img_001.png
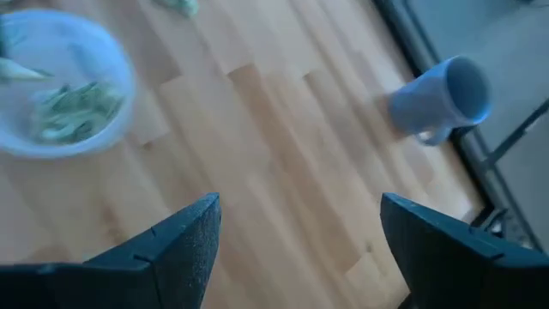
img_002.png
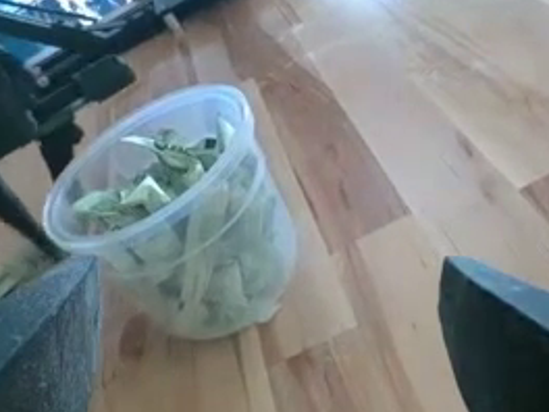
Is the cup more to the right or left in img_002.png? Left.
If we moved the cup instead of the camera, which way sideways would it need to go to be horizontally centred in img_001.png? Left.
